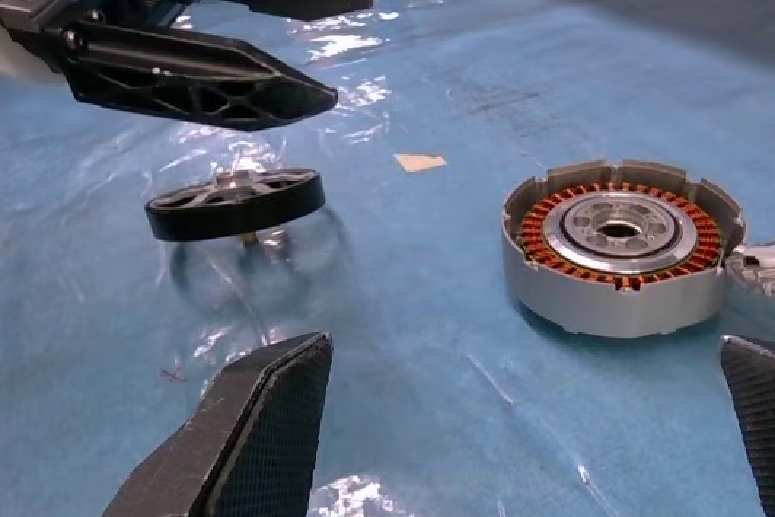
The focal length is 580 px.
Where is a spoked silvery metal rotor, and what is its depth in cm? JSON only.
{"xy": [241, 203], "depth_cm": 23.6}
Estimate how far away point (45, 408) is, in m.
0.20
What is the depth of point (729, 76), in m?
0.36
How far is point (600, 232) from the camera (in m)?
0.21
